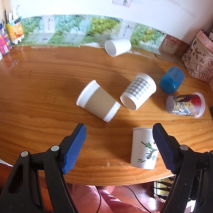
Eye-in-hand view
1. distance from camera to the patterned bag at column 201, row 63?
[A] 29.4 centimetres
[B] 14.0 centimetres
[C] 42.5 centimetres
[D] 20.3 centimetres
[C]
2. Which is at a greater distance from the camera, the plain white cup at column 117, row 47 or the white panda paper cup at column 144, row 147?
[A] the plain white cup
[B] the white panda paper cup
[A]
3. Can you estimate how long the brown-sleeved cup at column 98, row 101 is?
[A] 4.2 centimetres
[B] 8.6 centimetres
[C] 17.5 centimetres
[B]
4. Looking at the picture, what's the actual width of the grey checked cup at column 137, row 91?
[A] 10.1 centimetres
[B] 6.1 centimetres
[B]
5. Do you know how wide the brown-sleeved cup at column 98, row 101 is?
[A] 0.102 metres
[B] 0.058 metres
[B]
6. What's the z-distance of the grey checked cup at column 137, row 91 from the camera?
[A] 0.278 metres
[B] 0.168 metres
[A]
